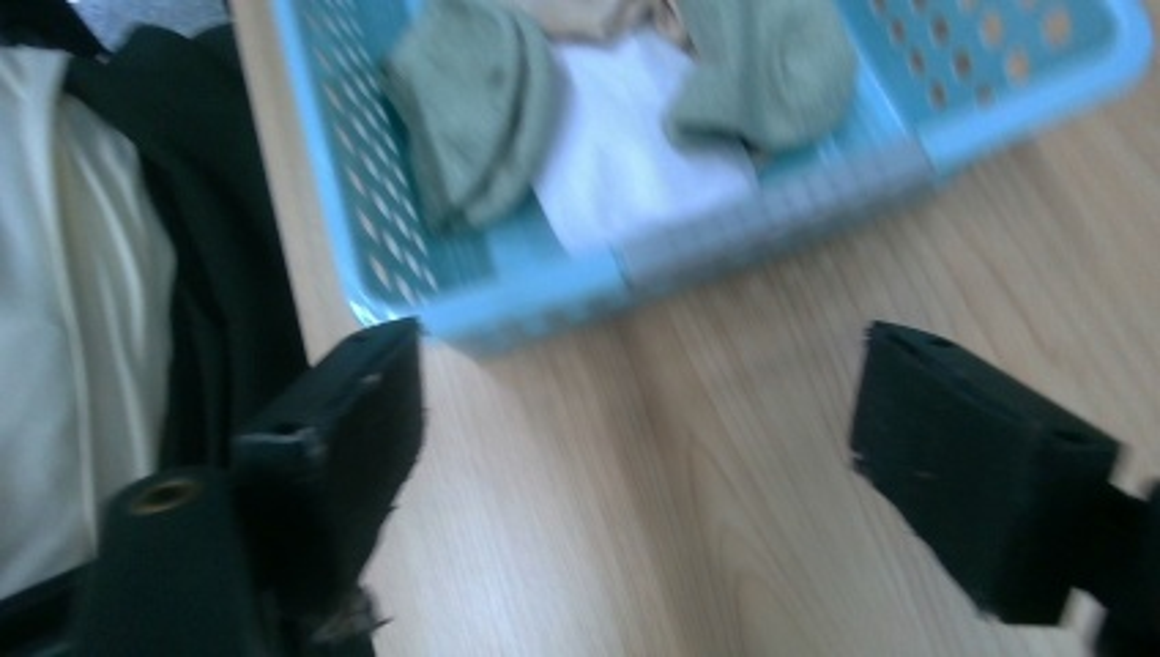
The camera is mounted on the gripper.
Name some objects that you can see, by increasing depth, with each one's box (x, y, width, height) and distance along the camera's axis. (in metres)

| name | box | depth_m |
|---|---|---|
| green sock | [668, 0, 188, 153] | 0.207 |
| blue plastic basket | [276, 0, 876, 353] | 0.207 |
| white cloth | [533, 27, 225, 225] | 0.211 |
| green sock | [383, 0, 172, 227] | 0.213 |
| white cloth | [0, 49, 175, 551] | 0.241 |

